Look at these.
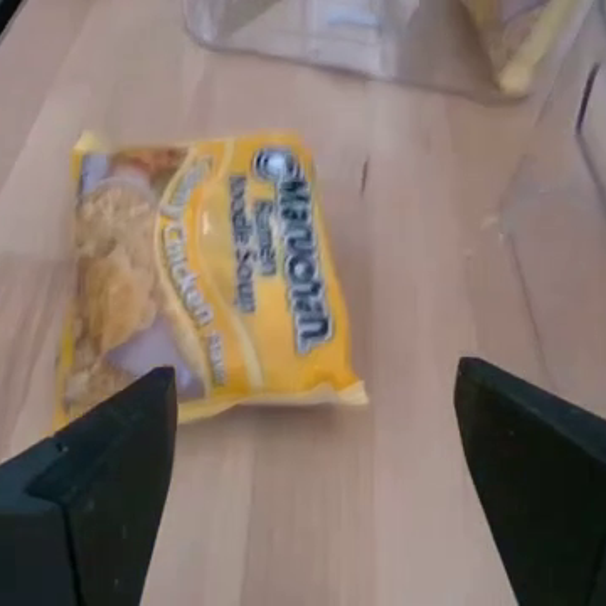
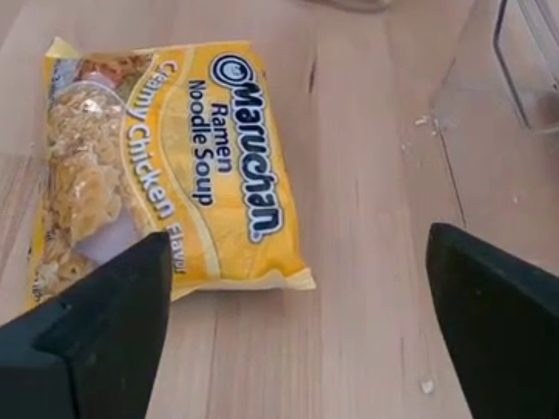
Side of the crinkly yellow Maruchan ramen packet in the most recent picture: left.
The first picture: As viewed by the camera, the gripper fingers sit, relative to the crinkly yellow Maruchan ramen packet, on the right.
